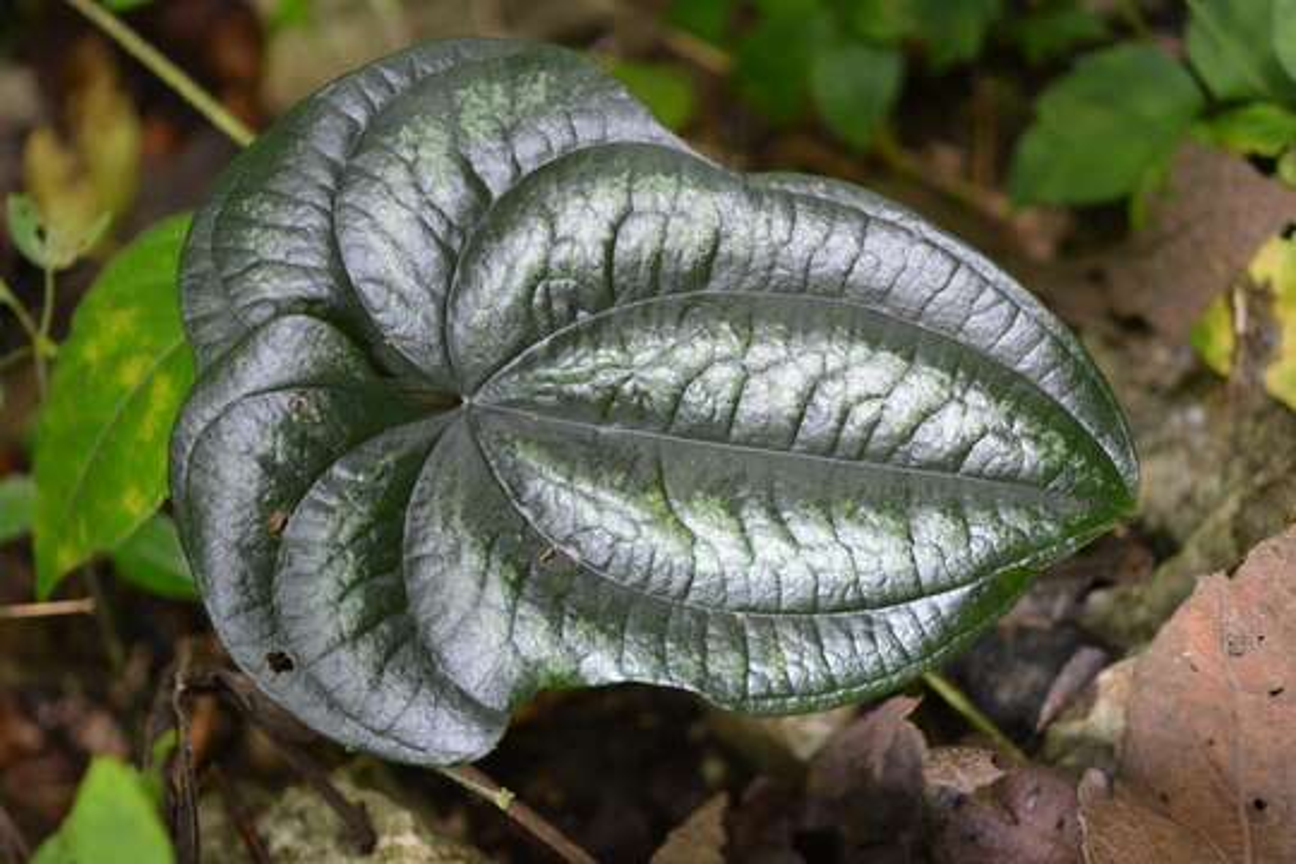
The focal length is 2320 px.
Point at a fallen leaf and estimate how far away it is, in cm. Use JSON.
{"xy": [87, 147], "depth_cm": 39.4}
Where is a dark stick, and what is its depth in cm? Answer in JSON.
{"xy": [296, 757], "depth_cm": 28.6}
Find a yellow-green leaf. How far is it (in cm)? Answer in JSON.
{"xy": [111, 409], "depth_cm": 28.2}
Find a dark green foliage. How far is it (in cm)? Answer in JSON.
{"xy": [603, 414], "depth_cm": 25.8}
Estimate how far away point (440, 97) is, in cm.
25.9
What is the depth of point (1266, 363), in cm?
29.9
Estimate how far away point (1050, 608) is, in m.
0.30
